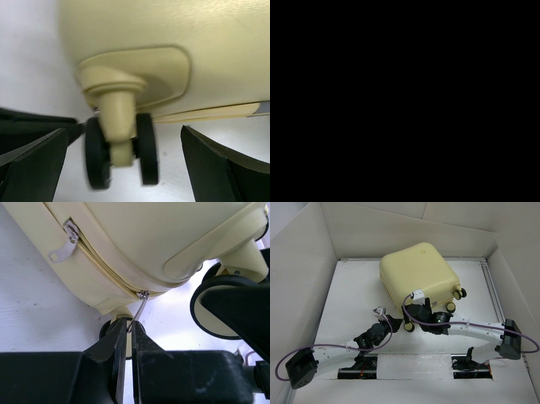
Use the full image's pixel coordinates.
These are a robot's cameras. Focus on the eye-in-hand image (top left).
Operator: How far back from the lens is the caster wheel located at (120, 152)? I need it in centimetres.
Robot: approx. 13.5 cm
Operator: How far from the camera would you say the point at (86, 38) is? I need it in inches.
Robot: approx. 4.7 in
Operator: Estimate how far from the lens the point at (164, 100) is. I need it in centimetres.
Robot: approx. 15.2 cm
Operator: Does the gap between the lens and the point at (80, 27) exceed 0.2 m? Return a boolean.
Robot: false
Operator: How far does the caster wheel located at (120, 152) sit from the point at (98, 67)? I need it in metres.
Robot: approx. 0.059 m
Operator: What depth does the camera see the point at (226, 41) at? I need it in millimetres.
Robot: approx. 121 mm
